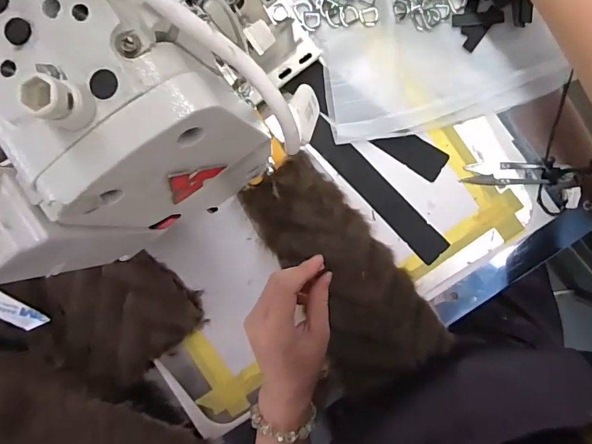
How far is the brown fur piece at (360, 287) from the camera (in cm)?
42.0
